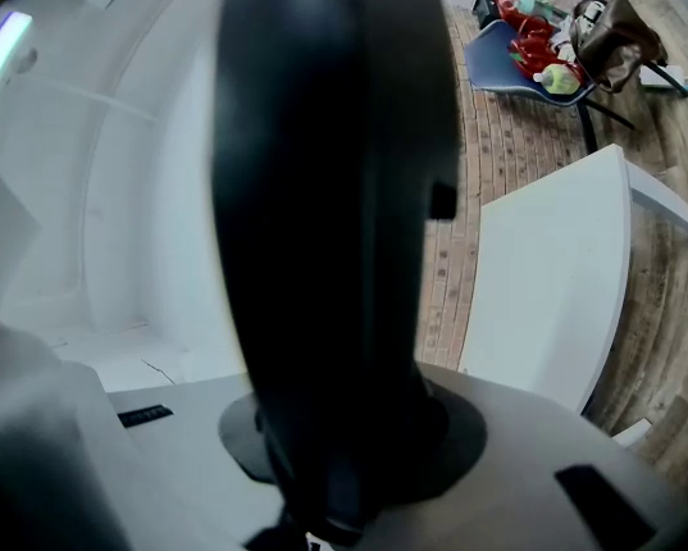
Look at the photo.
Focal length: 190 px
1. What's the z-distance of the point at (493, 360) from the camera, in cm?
60.3cm, roughly.
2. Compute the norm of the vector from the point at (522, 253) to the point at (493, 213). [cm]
Around 28.5cm.
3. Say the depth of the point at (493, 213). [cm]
Roughly 69.1cm.
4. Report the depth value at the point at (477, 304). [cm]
Approximately 83.2cm.
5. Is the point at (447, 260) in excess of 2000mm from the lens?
Nope.
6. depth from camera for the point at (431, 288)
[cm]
The depth is 96.5cm.
